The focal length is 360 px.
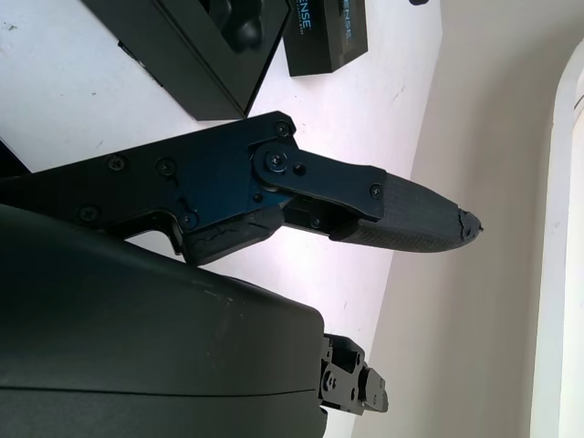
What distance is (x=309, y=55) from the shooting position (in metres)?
0.282

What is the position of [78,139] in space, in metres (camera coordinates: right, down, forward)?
(-0.102, -0.037, 0.165)

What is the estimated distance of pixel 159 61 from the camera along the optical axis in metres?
0.171

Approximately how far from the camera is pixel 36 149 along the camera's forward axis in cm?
15.1

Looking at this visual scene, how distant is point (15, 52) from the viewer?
14.1 cm

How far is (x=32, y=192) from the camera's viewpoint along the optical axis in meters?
0.066

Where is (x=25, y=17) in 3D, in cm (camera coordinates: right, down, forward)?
(-10.9, -8.0, 14.2)

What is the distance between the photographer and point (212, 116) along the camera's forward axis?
20.1 cm

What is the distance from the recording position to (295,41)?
27.7 cm

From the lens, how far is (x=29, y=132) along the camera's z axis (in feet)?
0.486

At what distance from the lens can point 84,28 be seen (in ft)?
0.526
